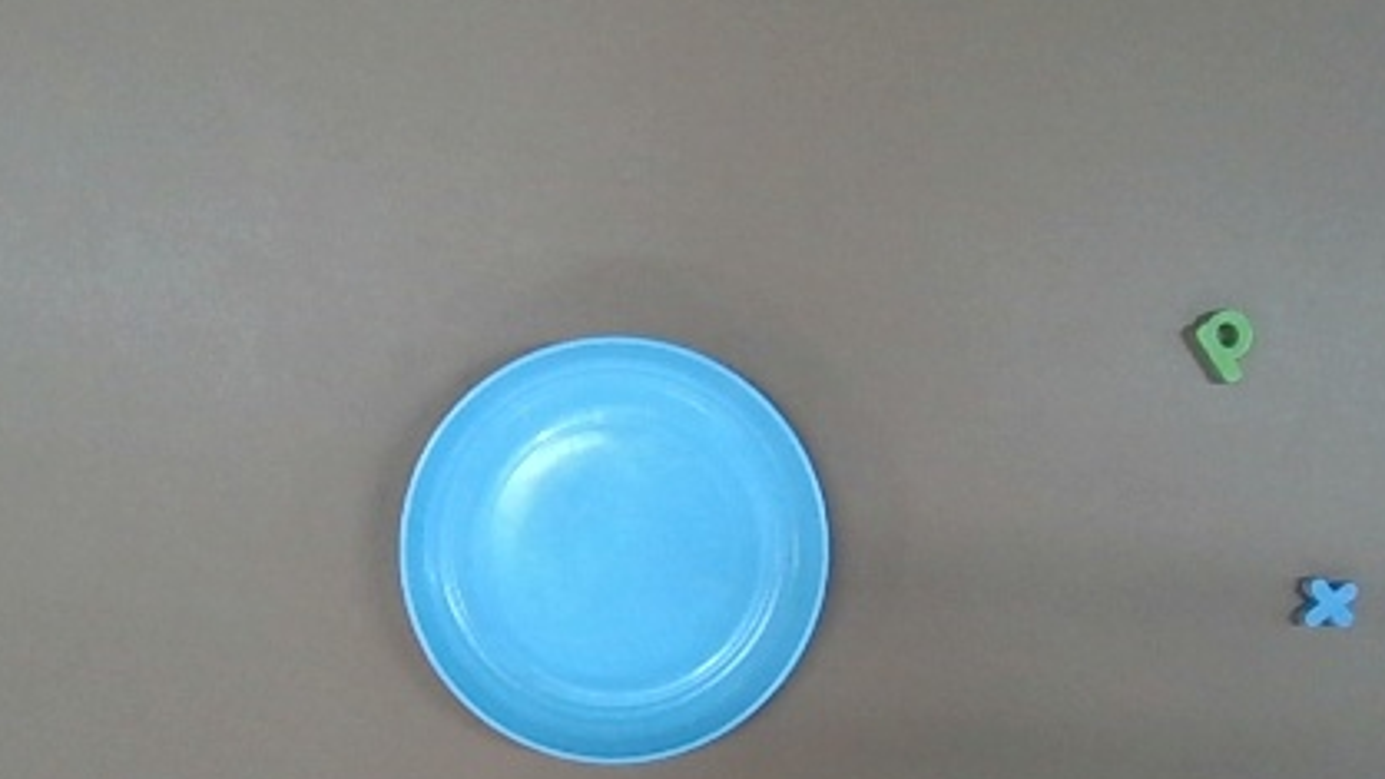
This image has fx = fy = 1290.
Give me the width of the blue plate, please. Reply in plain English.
Looks like 20.1 centimetres.
